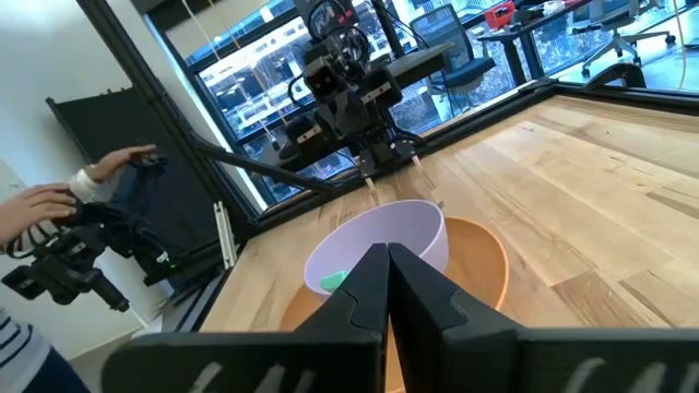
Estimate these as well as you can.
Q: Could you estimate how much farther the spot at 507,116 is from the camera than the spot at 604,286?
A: 460 mm.
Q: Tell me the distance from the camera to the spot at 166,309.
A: 2919 mm.
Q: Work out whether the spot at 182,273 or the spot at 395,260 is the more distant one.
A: The spot at 182,273.
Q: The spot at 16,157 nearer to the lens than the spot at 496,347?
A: No.
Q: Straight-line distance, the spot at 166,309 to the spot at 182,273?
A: 2473 mm.
